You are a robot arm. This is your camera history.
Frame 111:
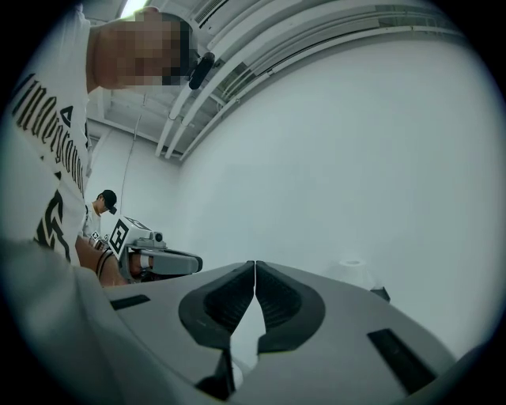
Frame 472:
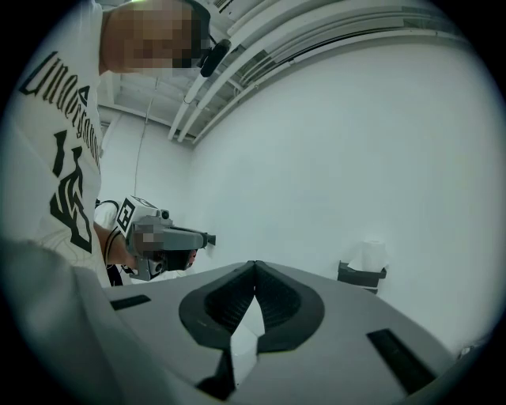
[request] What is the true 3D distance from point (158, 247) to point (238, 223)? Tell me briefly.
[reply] Just about 70.2 centimeters.
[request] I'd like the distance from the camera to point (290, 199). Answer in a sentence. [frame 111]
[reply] It's roughly 46.9 centimeters from the lens.
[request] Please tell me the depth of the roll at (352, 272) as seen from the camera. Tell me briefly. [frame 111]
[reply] 26.7 centimeters from the camera.
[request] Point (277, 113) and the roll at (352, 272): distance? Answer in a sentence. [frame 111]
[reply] I'd say 86.7 centimeters.
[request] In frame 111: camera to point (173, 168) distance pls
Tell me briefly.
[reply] Roughly 194.2 centimeters from the viewpoint.
